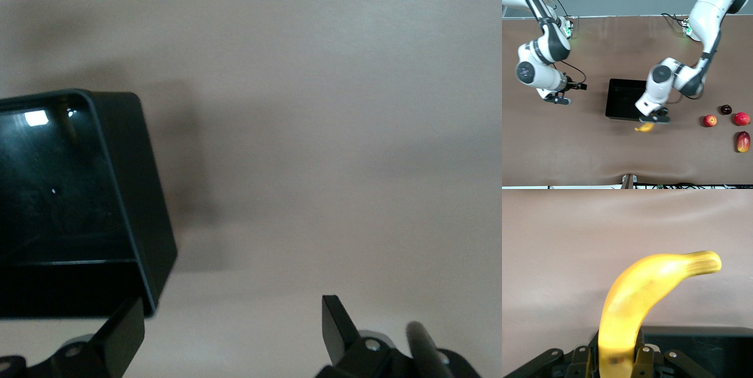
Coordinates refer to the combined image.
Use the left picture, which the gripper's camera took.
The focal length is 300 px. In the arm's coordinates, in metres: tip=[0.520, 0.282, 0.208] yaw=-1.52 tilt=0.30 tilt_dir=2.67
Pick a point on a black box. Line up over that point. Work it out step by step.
Black box: at (118, 180)
Going straight down, the gripper lands at: (268, 178)
Gap right in the picture ≈ -0.116 m
Gap up in the picture ≈ 0.032 m
Picture right, in the arm's axes = (cos(yaw), sin(yaw)) = (cos(-1.52), sin(-1.52)) = (0.051, -0.999)
Picture up, in the arm's axes = (-sin(yaw), cos(yaw)) = (0.999, 0.051)
Move = gap right × picture right + gap up × picture up = -0.116 × (0.051, -0.999) + 0.032 × (0.999, 0.051) = (0.026, 0.118) m
New position = tip + move = (0.520, 0.282) + (0.026, 0.118) = (0.546, 0.400) m
Distance to move = √(0.026² + 0.118²) = 0.121 m
Lined up already (within 0.02 m)? 0.121 ≥ 0.02, so no
